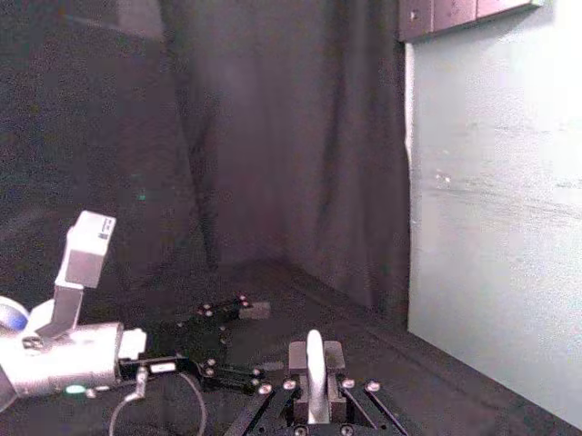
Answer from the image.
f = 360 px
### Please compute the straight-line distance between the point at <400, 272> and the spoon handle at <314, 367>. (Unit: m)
Around 0.777 meters.

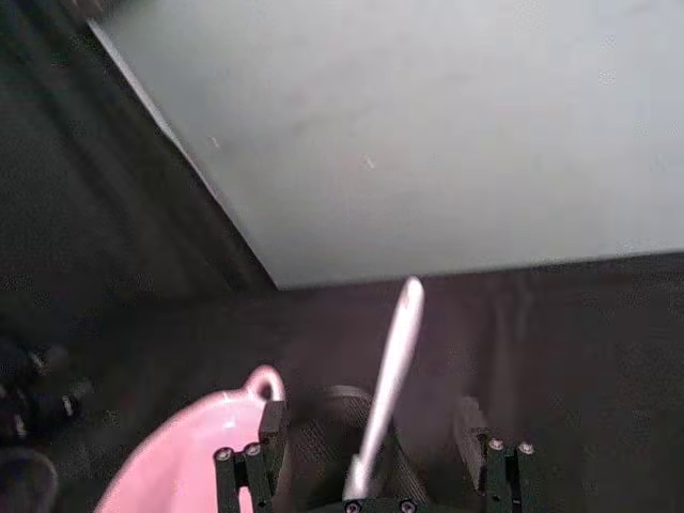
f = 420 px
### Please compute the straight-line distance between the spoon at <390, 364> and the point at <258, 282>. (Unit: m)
Around 0.890 meters.

